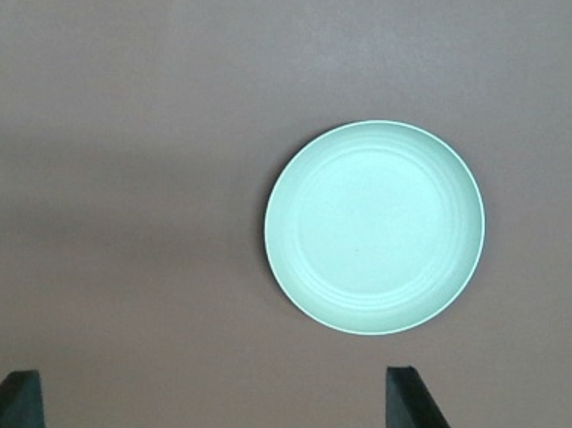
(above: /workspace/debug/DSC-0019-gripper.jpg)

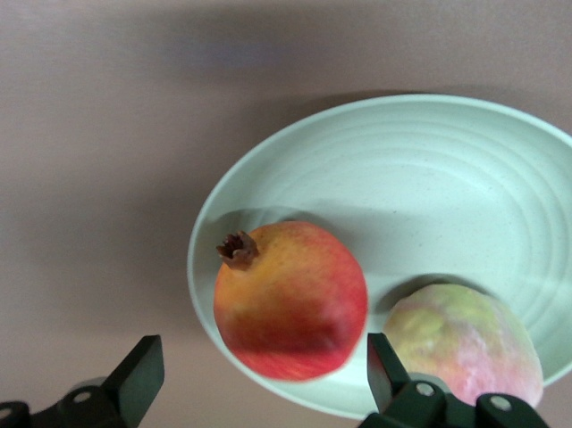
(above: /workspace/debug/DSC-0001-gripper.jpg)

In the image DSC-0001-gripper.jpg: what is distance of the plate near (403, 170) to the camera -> 0.170m
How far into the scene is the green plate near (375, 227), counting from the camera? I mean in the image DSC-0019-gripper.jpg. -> 0.618m
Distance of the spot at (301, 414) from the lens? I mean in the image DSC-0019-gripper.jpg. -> 0.662m
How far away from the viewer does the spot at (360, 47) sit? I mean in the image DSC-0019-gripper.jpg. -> 0.580m
